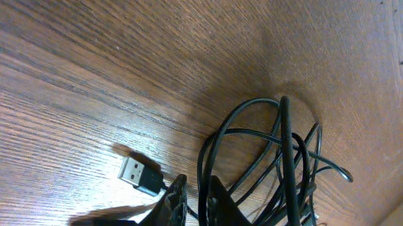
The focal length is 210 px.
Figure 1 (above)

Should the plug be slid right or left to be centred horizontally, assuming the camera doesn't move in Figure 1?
right
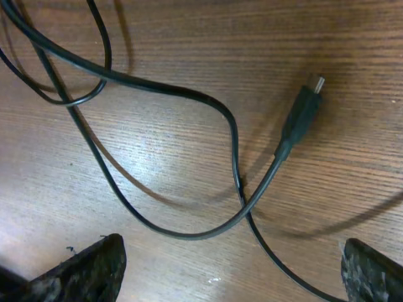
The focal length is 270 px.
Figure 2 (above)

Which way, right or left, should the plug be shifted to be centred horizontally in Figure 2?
left
